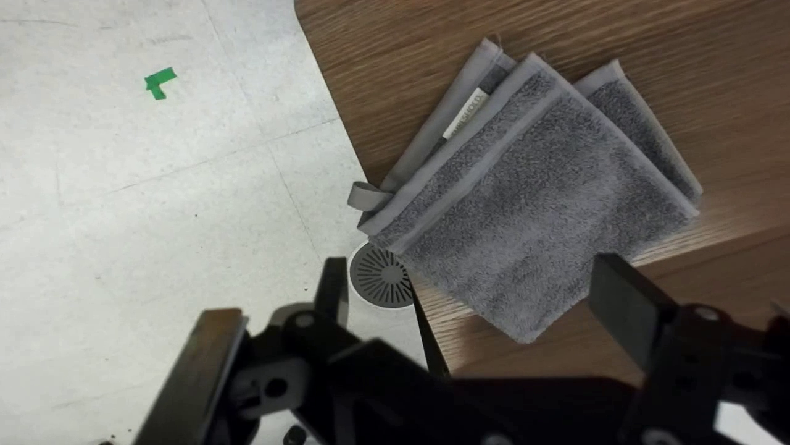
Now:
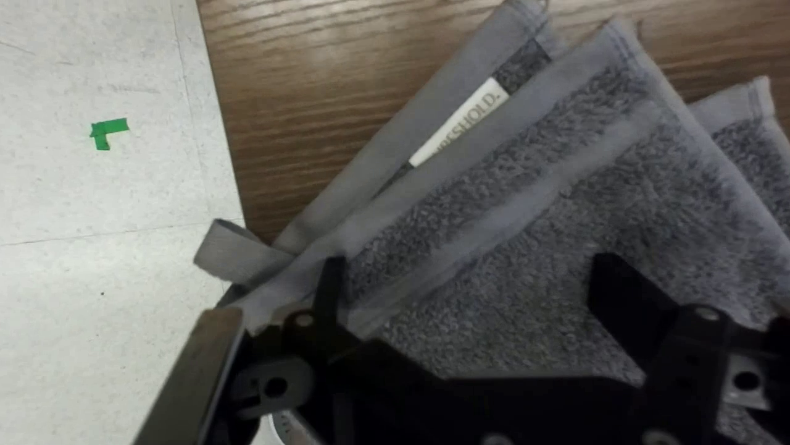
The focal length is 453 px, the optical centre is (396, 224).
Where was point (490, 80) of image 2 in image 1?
[477, 89]
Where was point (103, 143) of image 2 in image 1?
[159, 93]
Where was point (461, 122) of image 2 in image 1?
[466, 112]
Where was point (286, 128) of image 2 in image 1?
[375, 127]
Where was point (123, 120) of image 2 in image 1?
[169, 69]
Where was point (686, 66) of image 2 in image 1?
[581, 57]
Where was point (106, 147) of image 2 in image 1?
[162, 96]
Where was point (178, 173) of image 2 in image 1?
[228, 106]
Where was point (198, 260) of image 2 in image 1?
[347, 202]
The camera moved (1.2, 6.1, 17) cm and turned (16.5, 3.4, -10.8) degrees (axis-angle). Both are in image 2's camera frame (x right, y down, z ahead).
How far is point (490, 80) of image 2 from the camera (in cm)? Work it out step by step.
Same point in image 1: (477, 89)
Lens distortion: small
With the camera's turn undone = (477, 89) rotated by (-16.5, -3.4, 10.8) degrees = (458, 237)
Shift in y = 237 − 80 = 157 px
Pixels from centre = 237 − 224 = 13 px
Depth = (focal length × move down − pixels from centre × move ahead) ÷ shift = (453 × 6.1 − 13 × 17) ÷ 157 = (2763.3 − 221) ÷ 157 = 2542.3 ÷ 157 = 16.2 cm
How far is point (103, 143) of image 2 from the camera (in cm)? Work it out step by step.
Same point in image 1: (159, 93)
Lens distortion: small
With the camera's turn undone = (159, 93) rotated by (-16.5, -3.4, 10.8) degrees = (154, 181)
Shift in x = 154 − 103 = 51 px
Pixels from centre = 154 − 396 = -242 px
Depth = (focal length × move right − pixels from centre × move ahead) ÷ shift = (453 × 1.2 − (-242) × 17) ÷ 51 = (543.6 − (-4114)) ÷ 51 = 4657.6 ÷ 51 = 91.3 cm
